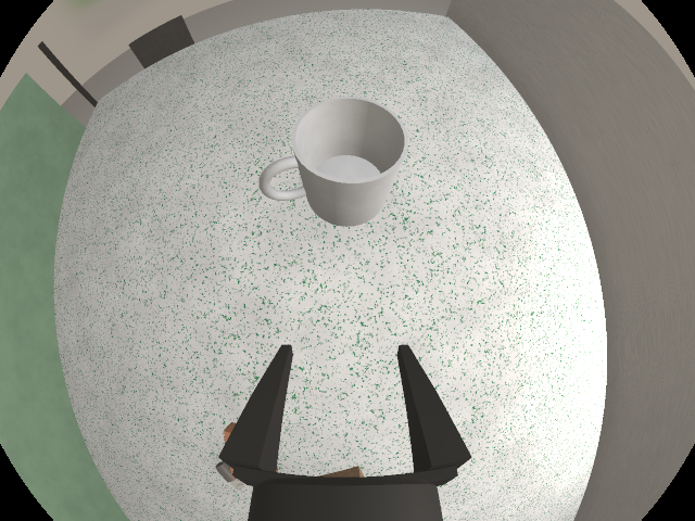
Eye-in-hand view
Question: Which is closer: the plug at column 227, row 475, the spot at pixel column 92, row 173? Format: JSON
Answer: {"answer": "plug at column 227, row 475"}

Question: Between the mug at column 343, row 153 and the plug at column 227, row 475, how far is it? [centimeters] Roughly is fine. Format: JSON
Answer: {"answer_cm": 39}

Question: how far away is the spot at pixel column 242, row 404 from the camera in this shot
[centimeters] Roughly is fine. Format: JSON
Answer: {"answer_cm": 21}

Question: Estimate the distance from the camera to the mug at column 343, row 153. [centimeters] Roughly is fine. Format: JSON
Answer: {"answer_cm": 25}

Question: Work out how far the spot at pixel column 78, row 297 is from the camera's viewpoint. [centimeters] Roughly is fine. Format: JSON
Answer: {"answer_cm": 21}

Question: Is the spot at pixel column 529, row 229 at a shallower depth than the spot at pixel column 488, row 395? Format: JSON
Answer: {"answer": false}

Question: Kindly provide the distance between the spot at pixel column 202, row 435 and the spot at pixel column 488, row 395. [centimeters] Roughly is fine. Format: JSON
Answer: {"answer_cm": 33}

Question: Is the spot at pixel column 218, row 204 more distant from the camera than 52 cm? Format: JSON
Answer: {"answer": false}

